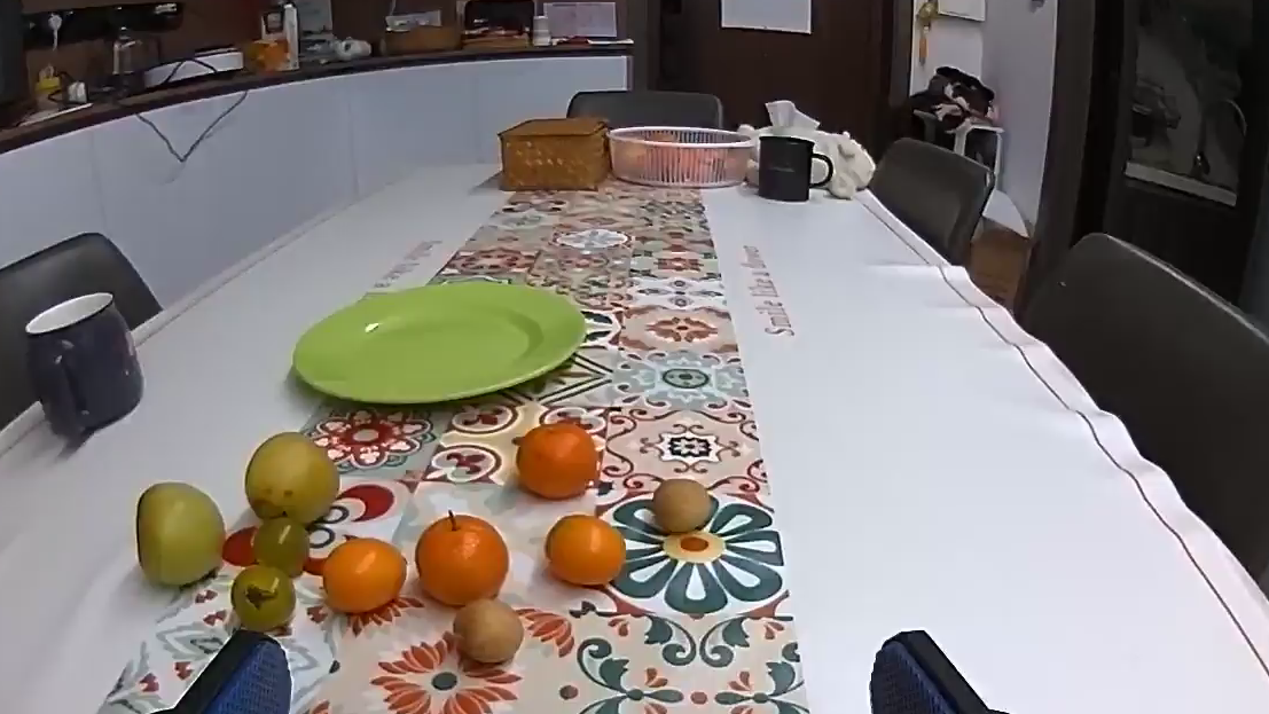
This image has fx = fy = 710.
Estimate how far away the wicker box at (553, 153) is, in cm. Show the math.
Physical size ≈ 16.9 cm
Endpoints: (501, 155), (608, 152)
Size in pixels = sqrt((608 - 501)^2 + (155 - 152)^2) = 107 px
Depth = focal length * physical size / size in pixels = 710 * 16.9 / 107 = 112.1 cm
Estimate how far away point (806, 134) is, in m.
1.090
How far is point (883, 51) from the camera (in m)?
2.093
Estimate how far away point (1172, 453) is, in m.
0.373
